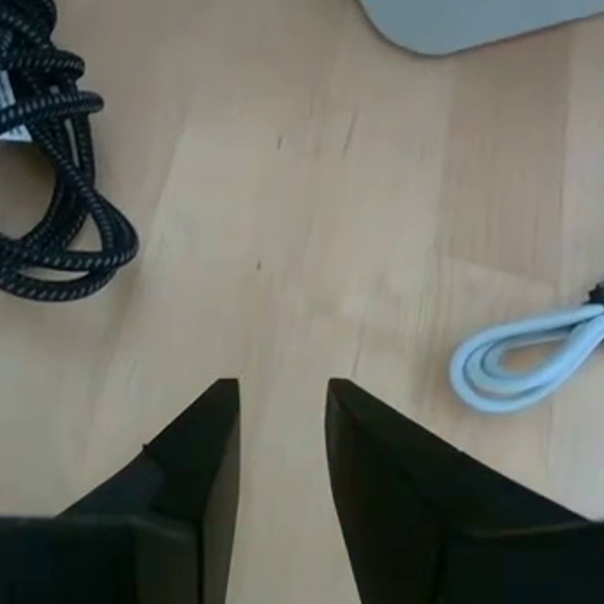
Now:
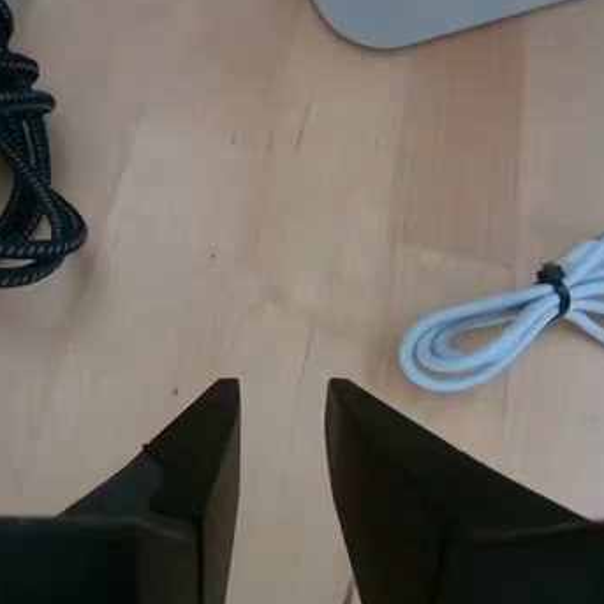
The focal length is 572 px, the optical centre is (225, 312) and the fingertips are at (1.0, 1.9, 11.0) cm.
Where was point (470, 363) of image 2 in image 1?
[521, 385]
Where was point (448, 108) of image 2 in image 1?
[493, 118]
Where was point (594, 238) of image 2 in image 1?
out of view
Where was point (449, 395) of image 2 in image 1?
[498, 415]
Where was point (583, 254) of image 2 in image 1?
out of view
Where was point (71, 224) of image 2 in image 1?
[122, 234]
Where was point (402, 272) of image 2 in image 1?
[448, 286]
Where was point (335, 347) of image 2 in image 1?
[382, 362]
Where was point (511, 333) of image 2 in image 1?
[562, 355]
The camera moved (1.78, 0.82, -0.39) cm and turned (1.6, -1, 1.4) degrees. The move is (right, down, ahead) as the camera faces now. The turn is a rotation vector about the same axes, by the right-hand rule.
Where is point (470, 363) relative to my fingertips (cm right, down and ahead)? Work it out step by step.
In image 1: (521, 385)
Lens distortion: small
With the camera's turn undone = (521, 385) rotated by (-1.6, 1, -1.4) degrees = (537, 395)
Shift in x = 537 - 470 = 67 px
Pixels from centre = 537 - 225 = 312 px
Depth = (focal length × move right - pixels from centre × move ahead) / shift = (572 × 1.78 - 312 × (-0.39)) / 67 = (1018.16 - (-121.68)) / 67 = 1139.84 / 67 = 17.0 cm
Right of the camera = (x - centre x) × depth / focal length = (470 - 225) × 17.0 / 572 = 7.3 cm
Down from the camera = (y - centre y) × depth / focal length = (363 - 312) × 17.0 / 572 = 1.5 cm
From the fingertips = (right, down, depth) - fingertips = (7.3, 1.5, 17.0) - (1.0, 1.9, 11.0) = (6.3, -0.4, 6.0) cm
If I closed now, would that point be between the fingertips? no
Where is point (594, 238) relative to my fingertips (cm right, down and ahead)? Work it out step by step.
In image 1: out of view, so can't triangulate
Depth ≈ 20.0 cm
Right of the camera ≈ 13.1 cm
Down from the camera ≈ -2.6 cm
From the fingertips = (right, down, depth) - fingertips = (13.1, -2.6, 20.0) - (1.0, 1.9, 11.0) = (12.1, -4.5, 9.0) cm
If I closed now, would that point be between the fingertips? no
